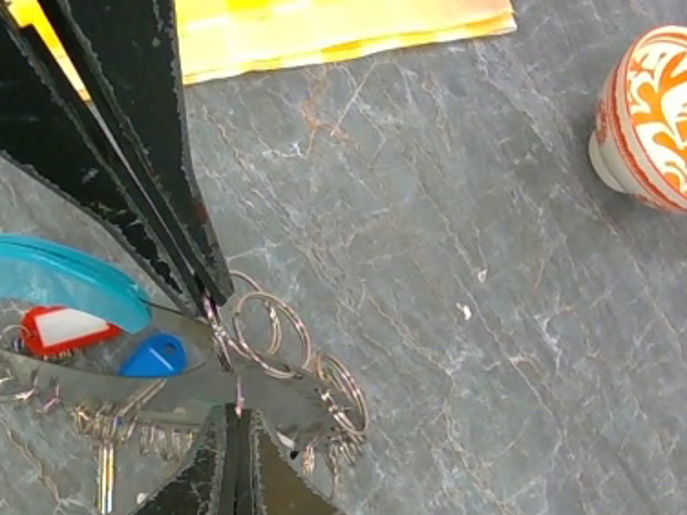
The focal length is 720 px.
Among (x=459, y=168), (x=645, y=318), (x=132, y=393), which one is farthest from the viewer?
(x=645, y=318)

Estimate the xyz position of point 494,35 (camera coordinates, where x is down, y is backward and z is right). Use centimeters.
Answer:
(-13.7, -47.4, 9.2)

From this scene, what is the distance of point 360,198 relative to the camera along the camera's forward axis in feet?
1.293

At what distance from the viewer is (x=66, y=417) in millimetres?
292

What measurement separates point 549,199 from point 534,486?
172 mm

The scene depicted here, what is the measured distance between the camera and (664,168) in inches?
19.19

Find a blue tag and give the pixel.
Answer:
(152,358)

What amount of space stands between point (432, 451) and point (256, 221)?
5.85 inches

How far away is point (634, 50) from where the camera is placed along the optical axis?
43.7 cm

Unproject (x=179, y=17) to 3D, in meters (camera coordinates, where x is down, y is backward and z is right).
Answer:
(-0.122, -0.368, -0.084)

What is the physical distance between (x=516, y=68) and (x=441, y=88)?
0.205 feet

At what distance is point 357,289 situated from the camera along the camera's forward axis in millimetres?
377

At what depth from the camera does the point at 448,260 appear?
41.0cm

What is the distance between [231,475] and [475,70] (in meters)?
0.396

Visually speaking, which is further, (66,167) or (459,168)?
(459,168)

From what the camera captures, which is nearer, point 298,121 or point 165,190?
point 165,190

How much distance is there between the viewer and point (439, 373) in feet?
1.265

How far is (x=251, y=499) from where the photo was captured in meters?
0.094

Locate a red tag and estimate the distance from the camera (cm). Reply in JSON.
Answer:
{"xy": [73, 331], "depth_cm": 29.1}
